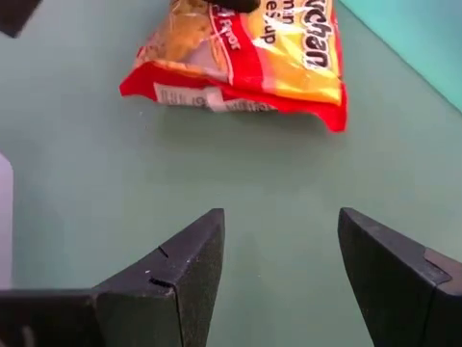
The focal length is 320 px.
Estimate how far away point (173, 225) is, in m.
0.15
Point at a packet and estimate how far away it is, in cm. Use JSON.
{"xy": [241, 53], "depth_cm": 15.1}
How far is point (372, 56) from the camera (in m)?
0.20
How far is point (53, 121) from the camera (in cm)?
18.9
